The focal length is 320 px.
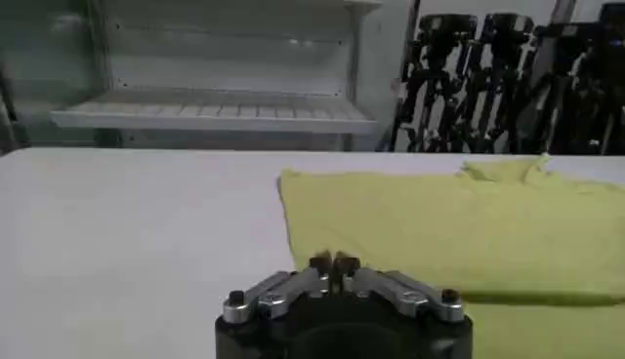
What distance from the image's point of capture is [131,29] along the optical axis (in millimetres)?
1092

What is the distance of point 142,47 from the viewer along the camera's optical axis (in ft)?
3.666

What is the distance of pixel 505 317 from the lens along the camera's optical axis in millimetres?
230

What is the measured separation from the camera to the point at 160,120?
2.878ft

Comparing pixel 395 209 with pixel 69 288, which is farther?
pixel 395 209

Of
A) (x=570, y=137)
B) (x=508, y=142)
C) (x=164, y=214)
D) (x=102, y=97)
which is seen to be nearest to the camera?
(x=164, y=214)

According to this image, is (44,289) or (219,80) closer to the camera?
(44,289)

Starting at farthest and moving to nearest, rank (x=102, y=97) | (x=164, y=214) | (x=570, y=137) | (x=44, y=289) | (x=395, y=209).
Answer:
1. (x=570, y=137)
2. (x=102, y=97)
3. (x=395, y=209)
4. (x=164, y=214)
5. (x=44, y=289)

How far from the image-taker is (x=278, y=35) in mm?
1173

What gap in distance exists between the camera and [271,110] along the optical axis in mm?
1017

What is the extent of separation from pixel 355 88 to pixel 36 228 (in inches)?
41.90

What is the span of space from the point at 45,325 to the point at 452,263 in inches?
11.81

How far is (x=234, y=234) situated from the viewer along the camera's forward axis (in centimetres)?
30.0

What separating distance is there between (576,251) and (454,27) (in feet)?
2.866

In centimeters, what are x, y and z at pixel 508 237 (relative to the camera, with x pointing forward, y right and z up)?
(32.8, 20.0, -5.5)

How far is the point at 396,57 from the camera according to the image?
852mm

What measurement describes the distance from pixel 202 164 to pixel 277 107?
0.653 metres

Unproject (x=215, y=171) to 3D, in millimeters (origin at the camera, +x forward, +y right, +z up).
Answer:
(429, -131, 17)

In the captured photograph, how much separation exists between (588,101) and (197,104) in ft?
4.639

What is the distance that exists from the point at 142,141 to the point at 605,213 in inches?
52.31

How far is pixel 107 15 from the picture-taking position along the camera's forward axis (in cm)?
106.5

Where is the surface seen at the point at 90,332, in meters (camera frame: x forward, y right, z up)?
(0.194, -0.136, -0.090)

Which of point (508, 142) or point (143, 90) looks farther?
point (508, 142)
